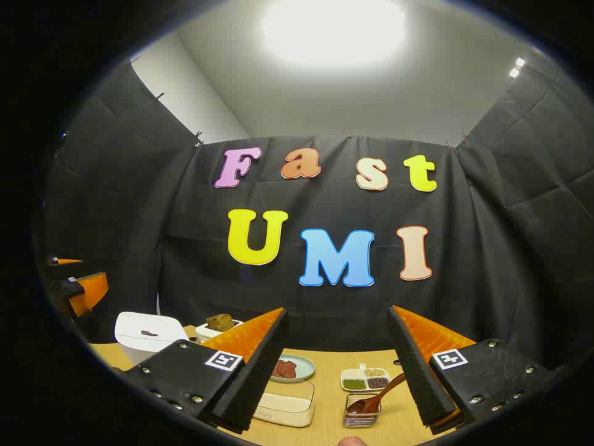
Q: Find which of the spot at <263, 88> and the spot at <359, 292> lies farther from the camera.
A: spot at <263, 88>
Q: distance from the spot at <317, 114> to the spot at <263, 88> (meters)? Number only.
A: 0.845
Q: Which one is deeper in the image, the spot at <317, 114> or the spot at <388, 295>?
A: spot at <317, 114>
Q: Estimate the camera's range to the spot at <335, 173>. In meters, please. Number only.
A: 1.086
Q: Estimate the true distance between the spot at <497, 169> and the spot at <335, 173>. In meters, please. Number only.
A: 0.949
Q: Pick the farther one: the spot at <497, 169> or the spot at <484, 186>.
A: spot at <484, 186>
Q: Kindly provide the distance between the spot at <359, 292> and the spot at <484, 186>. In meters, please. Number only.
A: 0.972
